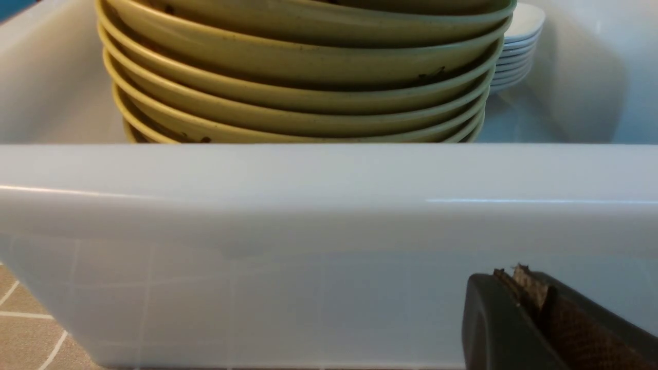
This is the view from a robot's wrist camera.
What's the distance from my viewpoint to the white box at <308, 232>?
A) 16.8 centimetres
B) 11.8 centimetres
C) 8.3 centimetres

B

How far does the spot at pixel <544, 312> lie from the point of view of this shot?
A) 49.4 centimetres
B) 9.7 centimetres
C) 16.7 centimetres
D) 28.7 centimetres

B

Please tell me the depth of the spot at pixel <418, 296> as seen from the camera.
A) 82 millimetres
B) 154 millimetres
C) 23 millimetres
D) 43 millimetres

B

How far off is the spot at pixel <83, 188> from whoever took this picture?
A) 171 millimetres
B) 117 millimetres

B

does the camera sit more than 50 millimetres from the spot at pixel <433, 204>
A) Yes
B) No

A

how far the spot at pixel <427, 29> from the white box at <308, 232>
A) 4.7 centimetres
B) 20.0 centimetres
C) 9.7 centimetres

C

